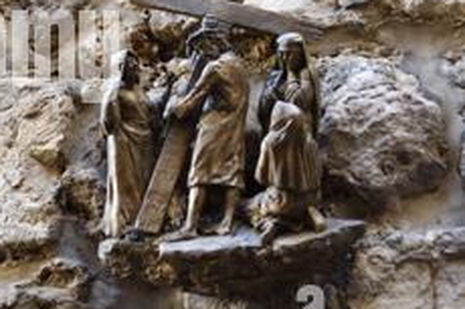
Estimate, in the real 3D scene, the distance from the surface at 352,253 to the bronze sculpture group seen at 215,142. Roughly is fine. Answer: 22 cm
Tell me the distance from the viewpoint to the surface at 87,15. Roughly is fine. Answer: 261 cm
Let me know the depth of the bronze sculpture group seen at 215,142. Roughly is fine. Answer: 228 cm
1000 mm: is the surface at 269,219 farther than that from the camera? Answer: yes
